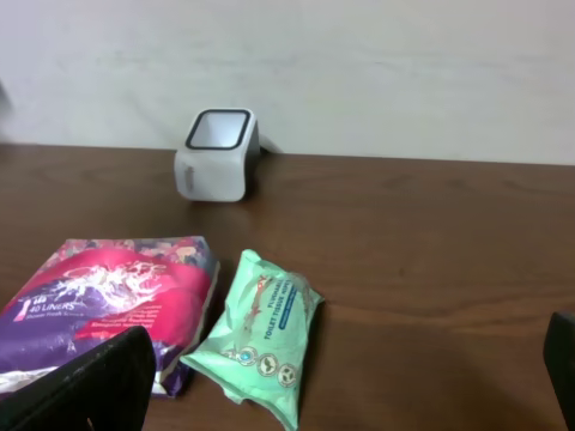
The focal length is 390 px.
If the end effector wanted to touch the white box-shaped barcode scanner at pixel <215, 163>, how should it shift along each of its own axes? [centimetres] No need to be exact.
Left: 15 cm / down: 6 cm / forward: 37 cm
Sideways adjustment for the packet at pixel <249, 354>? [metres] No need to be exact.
Left: 0.06 m
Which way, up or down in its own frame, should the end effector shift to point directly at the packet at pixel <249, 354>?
Down
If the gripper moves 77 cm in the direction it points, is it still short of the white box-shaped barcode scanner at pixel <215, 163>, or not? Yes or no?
No
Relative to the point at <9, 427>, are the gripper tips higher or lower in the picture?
Higher
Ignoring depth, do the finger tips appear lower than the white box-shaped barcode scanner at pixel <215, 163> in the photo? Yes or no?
Yes
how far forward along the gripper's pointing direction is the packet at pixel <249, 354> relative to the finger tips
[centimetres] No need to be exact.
About 11 cm
